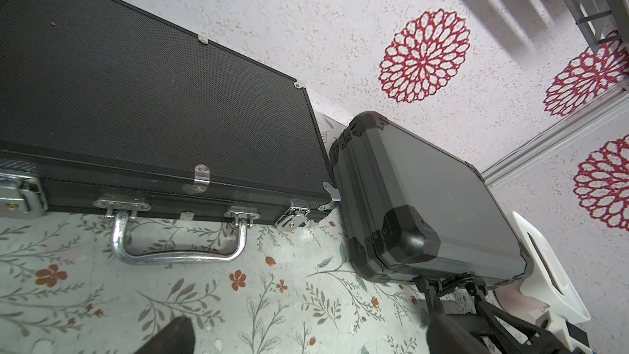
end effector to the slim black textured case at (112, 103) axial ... 13.6 centimeters
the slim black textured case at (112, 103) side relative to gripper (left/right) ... left
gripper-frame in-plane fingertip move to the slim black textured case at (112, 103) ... left: 15.7 centimeters, then up: 5.4 centimeters
